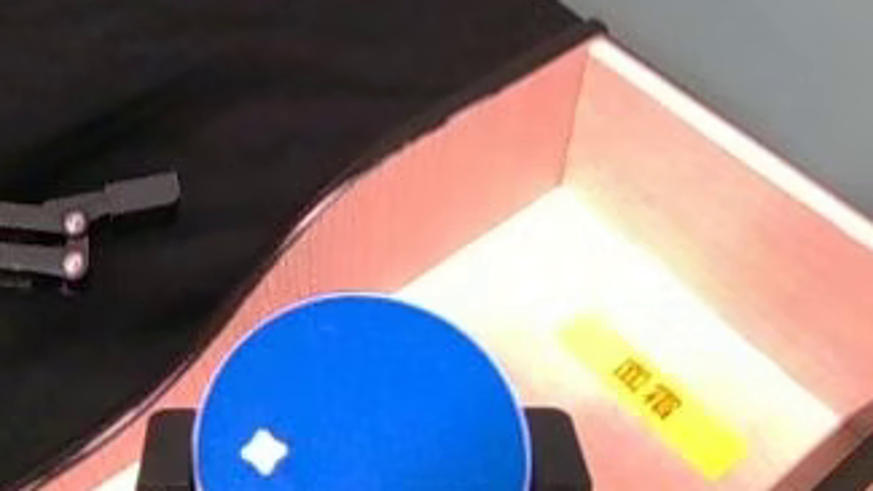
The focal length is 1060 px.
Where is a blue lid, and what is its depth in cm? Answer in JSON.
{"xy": [361, 452], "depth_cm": 14.5}
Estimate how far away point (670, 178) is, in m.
0.257
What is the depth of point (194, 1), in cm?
49.6
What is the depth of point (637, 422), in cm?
24.7
